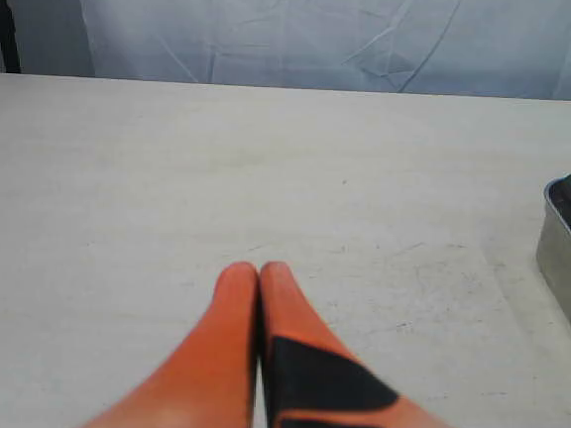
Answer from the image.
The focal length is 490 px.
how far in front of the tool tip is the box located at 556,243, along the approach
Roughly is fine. 21 cm.
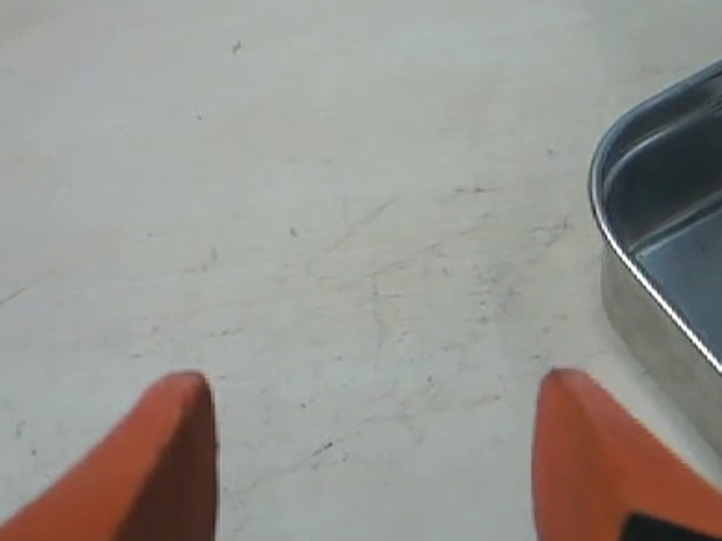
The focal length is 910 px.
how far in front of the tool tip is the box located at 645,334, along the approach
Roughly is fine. 13 cm.
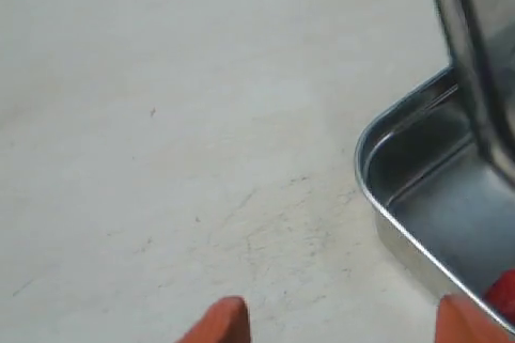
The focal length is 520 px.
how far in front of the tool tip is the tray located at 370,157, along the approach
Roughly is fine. 16 cm.
